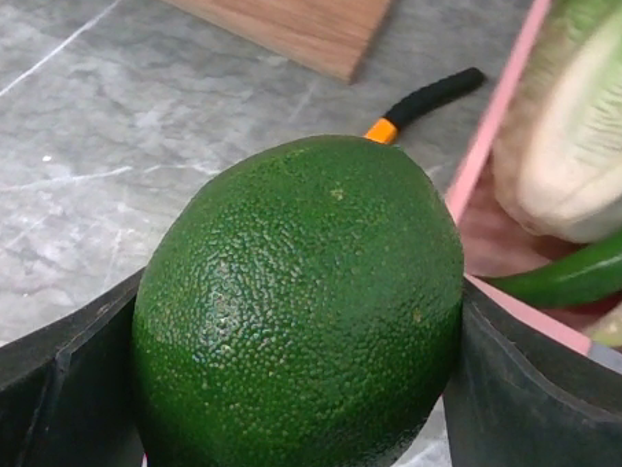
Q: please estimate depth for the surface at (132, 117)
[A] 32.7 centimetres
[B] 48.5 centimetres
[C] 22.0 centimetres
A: A
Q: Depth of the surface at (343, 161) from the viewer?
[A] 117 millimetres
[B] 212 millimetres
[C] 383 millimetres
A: A
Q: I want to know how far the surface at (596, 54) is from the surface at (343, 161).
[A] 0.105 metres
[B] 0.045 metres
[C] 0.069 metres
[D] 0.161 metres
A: D
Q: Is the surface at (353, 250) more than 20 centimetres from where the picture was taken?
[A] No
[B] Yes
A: A
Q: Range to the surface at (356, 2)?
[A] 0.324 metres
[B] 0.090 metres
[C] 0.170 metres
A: A
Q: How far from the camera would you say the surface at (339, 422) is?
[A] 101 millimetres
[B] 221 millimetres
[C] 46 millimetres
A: A
